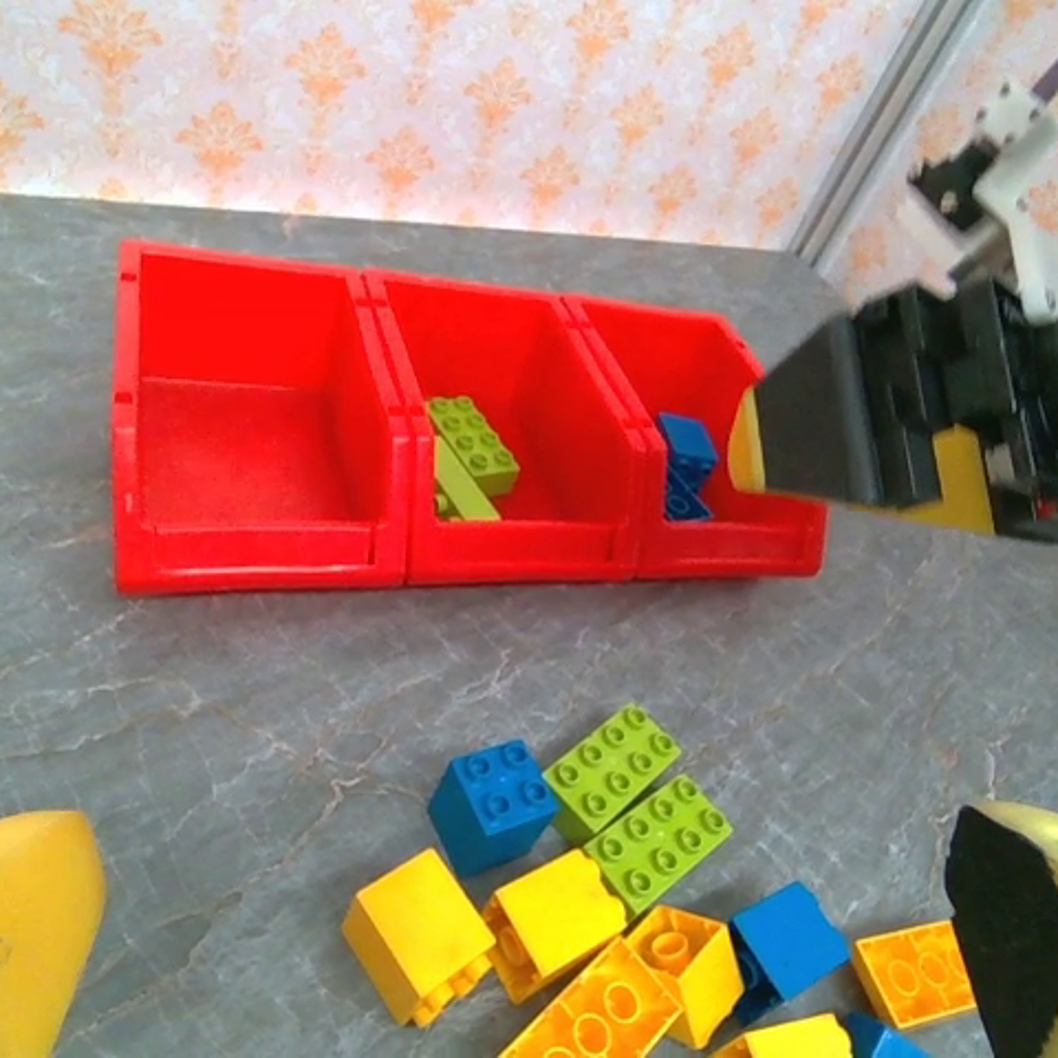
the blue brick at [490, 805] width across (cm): 4.6
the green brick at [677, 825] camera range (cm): 35.2
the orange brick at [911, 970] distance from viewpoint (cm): 33.5
